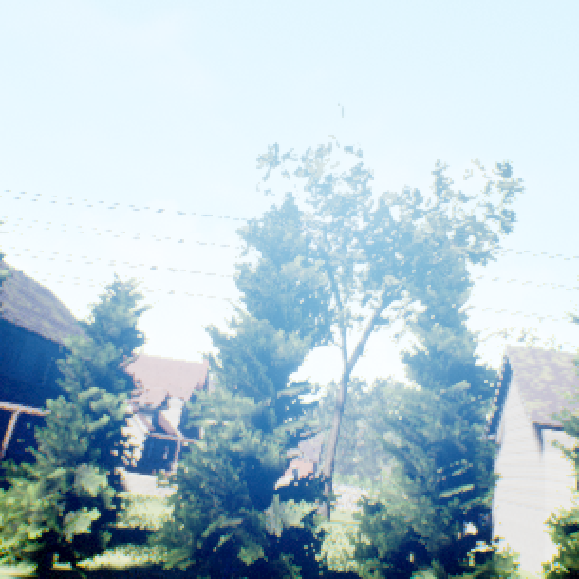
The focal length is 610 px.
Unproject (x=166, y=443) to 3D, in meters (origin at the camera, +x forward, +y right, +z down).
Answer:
(61.09, -11.69, 14.16)

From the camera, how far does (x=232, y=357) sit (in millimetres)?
20330

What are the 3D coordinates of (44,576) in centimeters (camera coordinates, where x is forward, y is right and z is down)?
(1916, -704, 807)

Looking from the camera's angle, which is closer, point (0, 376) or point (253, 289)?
point (253, 289)

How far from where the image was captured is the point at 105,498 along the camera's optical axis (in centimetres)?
1898

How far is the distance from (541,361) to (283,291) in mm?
18973

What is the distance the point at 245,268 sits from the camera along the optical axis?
65.9 ft

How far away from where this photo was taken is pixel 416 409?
735 inches

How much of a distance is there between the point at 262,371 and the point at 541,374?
18.6 meters

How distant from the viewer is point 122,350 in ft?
65.3

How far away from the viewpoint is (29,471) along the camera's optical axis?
19673 millimetres

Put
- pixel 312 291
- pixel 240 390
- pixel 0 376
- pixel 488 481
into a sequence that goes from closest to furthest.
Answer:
pixel 488 481
pixel 240 390
pixel 312 291
pixel 0 376

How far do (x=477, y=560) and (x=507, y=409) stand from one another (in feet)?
60.6

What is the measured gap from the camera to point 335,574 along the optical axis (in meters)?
23.9

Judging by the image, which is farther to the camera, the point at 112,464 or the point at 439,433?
the point at 112,464

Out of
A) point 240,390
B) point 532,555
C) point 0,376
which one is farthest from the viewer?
point 0,376

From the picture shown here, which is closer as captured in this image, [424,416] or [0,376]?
[424,416]

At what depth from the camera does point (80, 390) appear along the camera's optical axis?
1989 cm

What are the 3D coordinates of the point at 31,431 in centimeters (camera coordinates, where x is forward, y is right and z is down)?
(3534, -1417, 755)

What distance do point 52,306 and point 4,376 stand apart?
10119 mm

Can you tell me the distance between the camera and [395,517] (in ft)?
59.3

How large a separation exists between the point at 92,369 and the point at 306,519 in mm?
8044

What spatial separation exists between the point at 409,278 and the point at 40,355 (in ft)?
68.1
